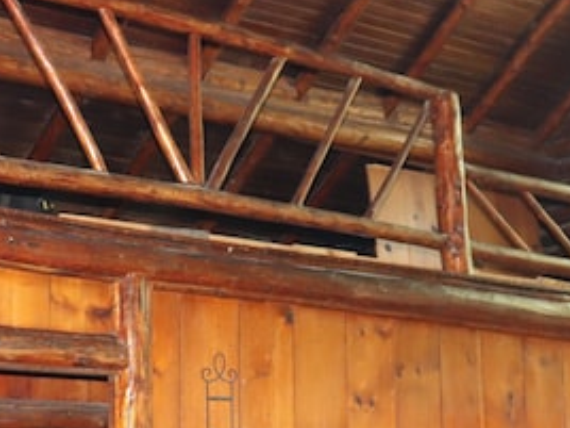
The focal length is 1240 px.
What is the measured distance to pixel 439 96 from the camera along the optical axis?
20.6 ft

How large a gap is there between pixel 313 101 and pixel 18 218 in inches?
151

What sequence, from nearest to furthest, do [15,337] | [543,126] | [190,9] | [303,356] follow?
[15,337] → [303,356] → [190,9] → [543,126]

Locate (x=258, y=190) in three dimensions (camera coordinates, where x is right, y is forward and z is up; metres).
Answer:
(-0.19, 9.02, 0.17)

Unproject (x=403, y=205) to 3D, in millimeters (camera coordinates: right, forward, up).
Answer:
(760, 8006, 53)

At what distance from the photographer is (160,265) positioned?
4.85m

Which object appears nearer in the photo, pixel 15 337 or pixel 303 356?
pixel 15 337

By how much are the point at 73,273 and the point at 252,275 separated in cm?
79

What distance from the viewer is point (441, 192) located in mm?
6182

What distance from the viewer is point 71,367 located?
180 inches

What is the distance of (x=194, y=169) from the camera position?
17.3ft

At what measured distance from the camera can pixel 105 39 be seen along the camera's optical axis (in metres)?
7.13

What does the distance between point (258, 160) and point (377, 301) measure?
3.05 meters

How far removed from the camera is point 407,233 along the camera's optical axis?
5855 mm

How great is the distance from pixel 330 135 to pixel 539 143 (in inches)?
149

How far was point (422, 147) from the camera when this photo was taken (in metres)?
8.14

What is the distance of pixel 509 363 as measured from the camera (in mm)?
6100

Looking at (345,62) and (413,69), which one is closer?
(345,62)

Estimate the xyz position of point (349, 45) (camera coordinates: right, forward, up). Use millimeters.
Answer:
(421, 8148, 1089)

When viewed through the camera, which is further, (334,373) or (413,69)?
(413,69)

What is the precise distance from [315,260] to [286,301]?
24 centimetres

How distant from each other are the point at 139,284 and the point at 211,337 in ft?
1.32

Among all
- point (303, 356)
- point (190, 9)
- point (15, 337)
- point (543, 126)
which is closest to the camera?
point (15, 337)
